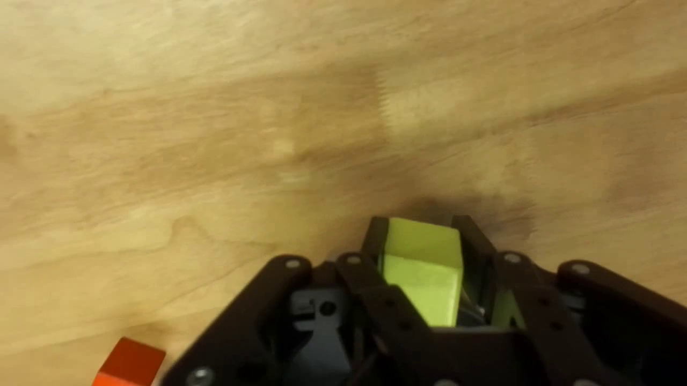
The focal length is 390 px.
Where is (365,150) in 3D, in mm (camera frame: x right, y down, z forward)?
(12, -26, 235)

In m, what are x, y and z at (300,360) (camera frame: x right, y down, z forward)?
(-0.011, 0.042, 0.099)

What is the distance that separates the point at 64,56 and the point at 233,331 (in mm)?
198

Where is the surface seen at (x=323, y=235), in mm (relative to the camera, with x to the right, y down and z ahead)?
(-14, 26, 255)

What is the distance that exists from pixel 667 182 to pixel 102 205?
355 mm

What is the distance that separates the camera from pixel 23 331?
27.3 cm

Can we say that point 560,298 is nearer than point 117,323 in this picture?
Yes

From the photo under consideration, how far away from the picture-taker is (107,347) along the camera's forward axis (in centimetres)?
28.2

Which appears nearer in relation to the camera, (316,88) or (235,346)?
(235,346)

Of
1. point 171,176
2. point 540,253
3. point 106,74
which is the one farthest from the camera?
point 540,253

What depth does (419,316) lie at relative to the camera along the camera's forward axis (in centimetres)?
9.2

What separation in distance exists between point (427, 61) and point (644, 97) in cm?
13.2

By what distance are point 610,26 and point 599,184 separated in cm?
9.4

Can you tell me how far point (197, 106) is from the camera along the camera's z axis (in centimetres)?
22.0

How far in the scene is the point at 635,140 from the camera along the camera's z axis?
0.241 m

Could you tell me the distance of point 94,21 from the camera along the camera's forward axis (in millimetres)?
202

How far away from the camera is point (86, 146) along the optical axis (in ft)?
0.742

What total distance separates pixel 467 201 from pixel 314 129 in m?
0.107

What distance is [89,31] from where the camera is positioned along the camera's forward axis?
0.203 meters

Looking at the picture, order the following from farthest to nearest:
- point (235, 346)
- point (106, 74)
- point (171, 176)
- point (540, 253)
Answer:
point (540, 253)
point (171, 176)
point (106, 74)
point (235, 346)

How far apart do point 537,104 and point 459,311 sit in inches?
5.98

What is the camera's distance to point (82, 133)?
0.732ft

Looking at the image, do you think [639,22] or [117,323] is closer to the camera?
[639,22]
